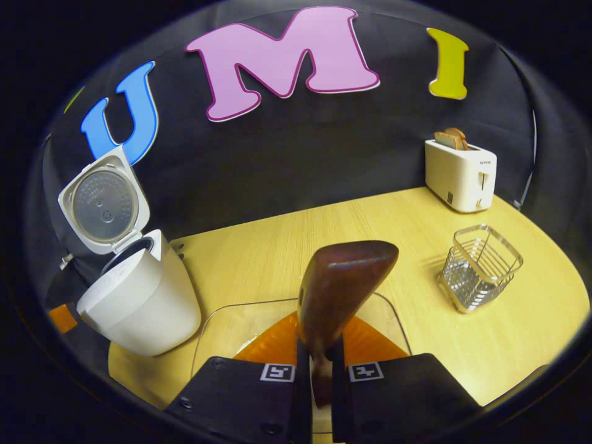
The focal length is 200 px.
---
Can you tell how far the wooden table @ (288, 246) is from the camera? 451mm
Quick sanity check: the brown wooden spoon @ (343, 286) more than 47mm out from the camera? Yes
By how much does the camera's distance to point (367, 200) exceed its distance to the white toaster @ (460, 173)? 220mm
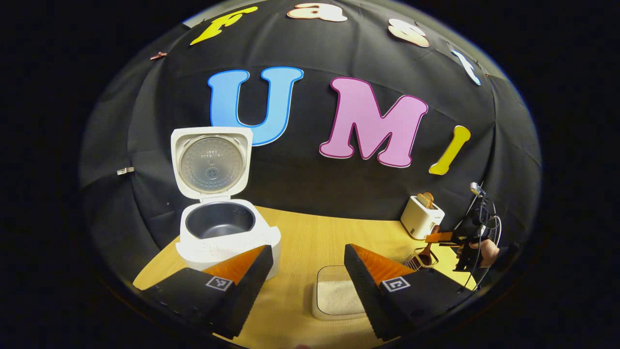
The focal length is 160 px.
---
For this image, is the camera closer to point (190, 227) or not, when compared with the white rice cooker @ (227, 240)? No
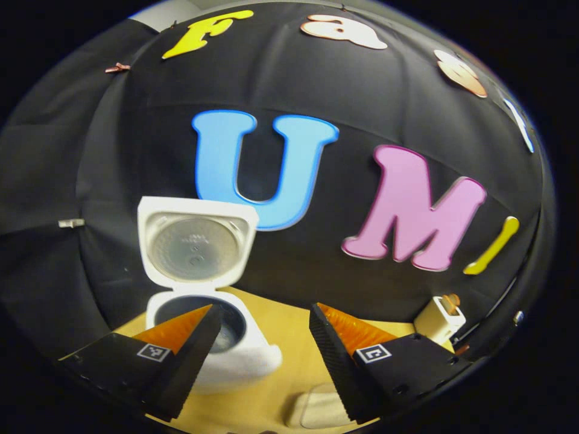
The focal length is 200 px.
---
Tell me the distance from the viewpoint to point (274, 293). 583mm
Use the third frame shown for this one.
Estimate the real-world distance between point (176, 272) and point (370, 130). 553mm
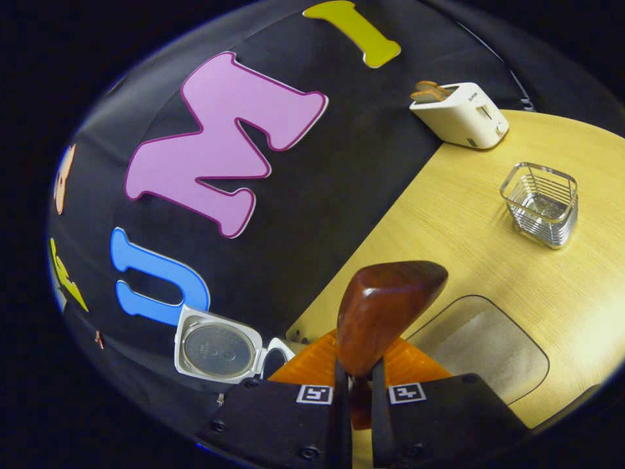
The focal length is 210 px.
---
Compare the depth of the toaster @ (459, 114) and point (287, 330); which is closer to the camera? The toaster @ (459, 114)
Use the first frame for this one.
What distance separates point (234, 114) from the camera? 331mm
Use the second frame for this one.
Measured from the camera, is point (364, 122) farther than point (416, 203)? No
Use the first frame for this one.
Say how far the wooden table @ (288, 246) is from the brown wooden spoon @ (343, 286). 389mm
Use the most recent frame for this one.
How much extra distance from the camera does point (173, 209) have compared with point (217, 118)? 57mm
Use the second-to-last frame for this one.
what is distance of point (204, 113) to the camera 372mm
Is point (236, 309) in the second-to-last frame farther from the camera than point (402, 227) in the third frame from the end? No
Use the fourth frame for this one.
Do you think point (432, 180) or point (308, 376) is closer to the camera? Point (308, 376)
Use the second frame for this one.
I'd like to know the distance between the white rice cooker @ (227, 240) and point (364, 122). 502mm
